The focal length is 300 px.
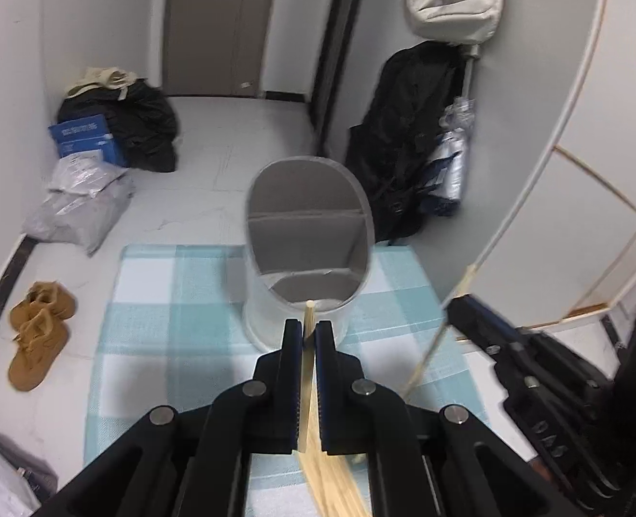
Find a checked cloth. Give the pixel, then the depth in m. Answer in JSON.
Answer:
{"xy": [172, 328], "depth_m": 0.292}

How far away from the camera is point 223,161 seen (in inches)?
53.26

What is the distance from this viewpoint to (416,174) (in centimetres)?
51.4

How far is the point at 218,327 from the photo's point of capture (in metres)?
0.309

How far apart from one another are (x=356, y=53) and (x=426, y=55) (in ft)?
2.365

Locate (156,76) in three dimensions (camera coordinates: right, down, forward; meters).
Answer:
(-1.285, -1.477, 1.808)

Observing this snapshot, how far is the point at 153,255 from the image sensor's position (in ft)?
1.163

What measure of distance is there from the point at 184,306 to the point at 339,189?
0.708ft

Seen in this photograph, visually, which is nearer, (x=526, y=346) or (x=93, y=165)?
(x=526, y=346)

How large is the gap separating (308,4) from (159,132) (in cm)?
160.6

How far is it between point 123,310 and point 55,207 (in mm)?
891

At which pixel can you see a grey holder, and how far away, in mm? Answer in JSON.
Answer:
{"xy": [307, 246], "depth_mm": 266}

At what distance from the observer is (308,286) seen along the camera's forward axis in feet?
0.789

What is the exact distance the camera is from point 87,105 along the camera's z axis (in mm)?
778

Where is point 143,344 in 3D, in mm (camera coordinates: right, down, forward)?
(-184, 92, 268)

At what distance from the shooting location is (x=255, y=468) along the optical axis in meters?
0.213

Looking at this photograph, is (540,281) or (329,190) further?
(540,281)

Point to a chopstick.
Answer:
(307, 377)

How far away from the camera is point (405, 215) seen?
569mm

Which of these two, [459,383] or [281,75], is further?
[281,75]
